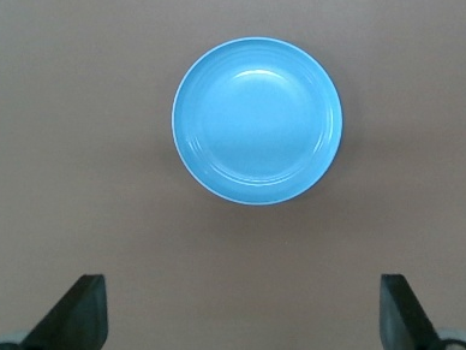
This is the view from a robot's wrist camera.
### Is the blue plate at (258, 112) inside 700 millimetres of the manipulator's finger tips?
Yes.

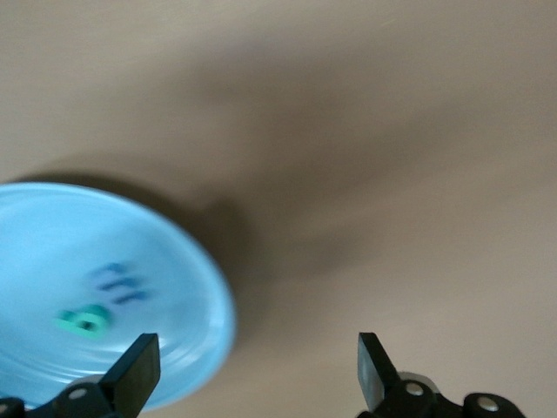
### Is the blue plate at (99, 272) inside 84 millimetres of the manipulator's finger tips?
No.

